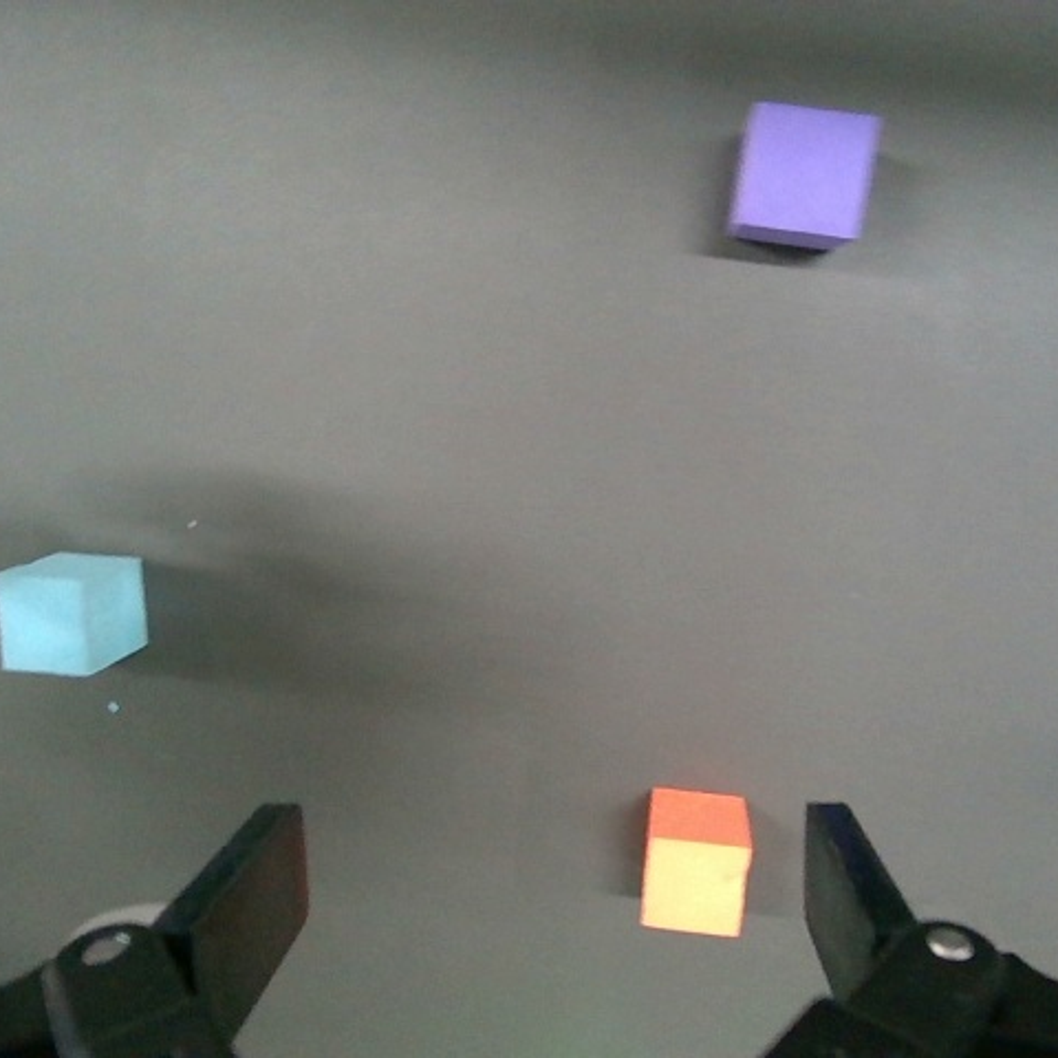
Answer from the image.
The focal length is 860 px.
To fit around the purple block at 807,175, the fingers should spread 2.7 in.
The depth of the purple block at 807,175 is 17.3 in.
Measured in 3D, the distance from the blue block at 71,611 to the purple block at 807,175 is 19.6 in.
